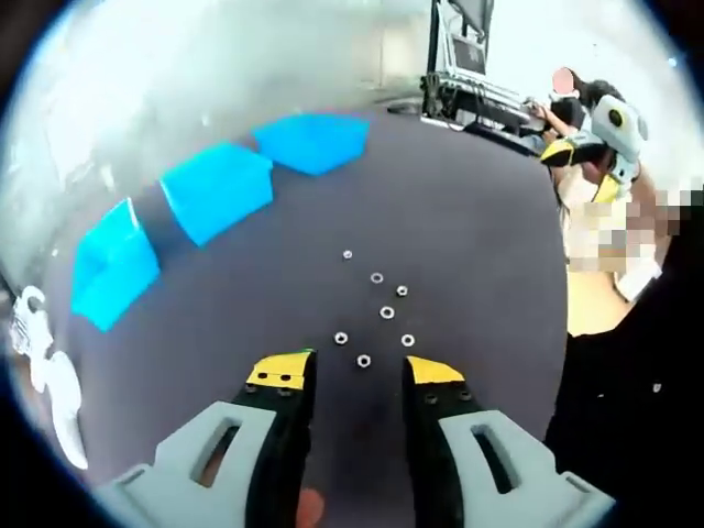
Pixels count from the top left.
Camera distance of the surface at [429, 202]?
Approximately 27.5 centimetres
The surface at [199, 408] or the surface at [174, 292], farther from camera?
The surface at [174, 292]
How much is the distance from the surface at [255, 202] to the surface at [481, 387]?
Approximately 28.7 centimetres
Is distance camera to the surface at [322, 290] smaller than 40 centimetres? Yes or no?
Yes
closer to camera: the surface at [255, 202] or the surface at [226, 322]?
The surface at [226, 322]
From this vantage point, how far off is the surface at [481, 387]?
Approximately 12.9 centimetres
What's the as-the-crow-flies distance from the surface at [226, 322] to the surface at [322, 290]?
Approximately 8.6 centimetres
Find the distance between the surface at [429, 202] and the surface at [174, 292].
Approximately 30.6 centimetres
